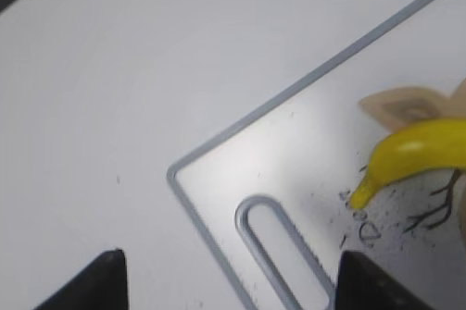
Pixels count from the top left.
fingertip-to-banana located at (x=439, y=143) distance (centimetres):
23
